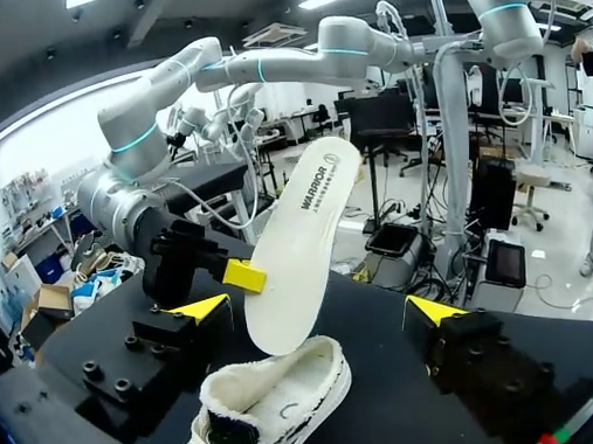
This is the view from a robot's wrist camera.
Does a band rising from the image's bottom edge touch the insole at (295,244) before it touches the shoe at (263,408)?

no

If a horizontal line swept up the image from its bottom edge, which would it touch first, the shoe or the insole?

the shoe

